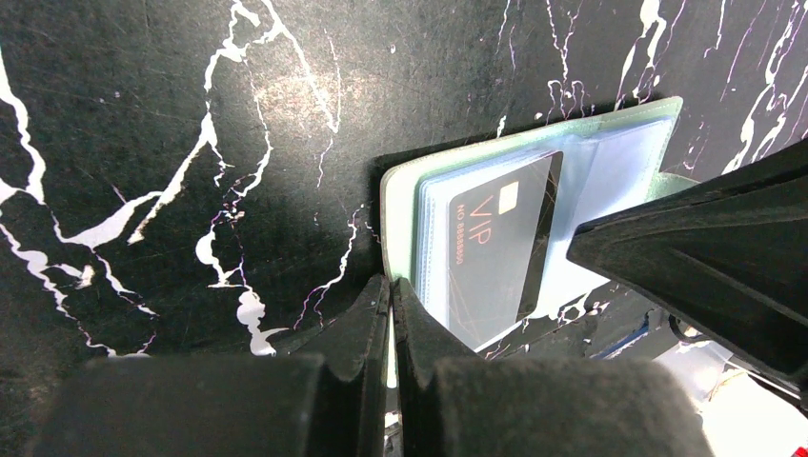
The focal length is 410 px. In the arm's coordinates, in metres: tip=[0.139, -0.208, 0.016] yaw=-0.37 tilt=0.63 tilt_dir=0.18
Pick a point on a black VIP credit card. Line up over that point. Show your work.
Black VIP credit card: at (500, 213)
Spot straight below the gripper: (386, 277)
Offset right in the image ≈ 0.041 m
Offset up in the image ≈ 0.021 m
Image right, in the arm's axes = (cos(yaw), sin(yaw)) = (cos(-0.37), sin(-0.37)) = (0.932, -0.362)
Image up, in the arm's axes = (-sin(yaw), cos(yaw)) = (0.362, 0.932)
Move = offset right * image right + offset up * image up = 0.041 * (0.932, -0.362) + 0.021 * (0.362, 0.932) = (0.046, 0.005) m
Goal = tip + move = (0.139, -0.208) + (0.046, 0.005) = (0.185, -0.203) m
Length of the move = sqrt(0.046^2 + 0.005^2) = 0.046 m
Lined up already (within 0.02 m)? 0.046 >= 0.02, so no
